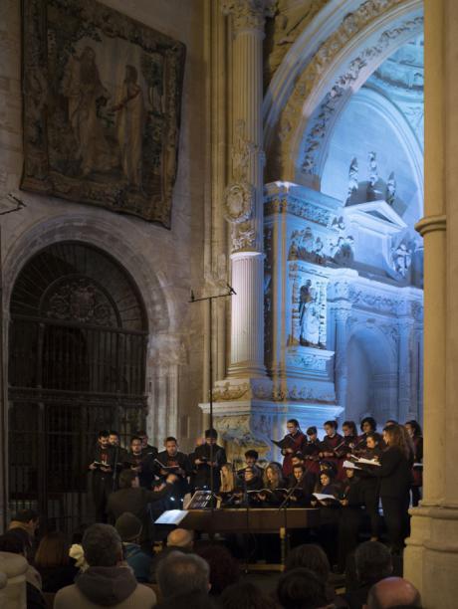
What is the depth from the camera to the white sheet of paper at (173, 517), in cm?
1175.0
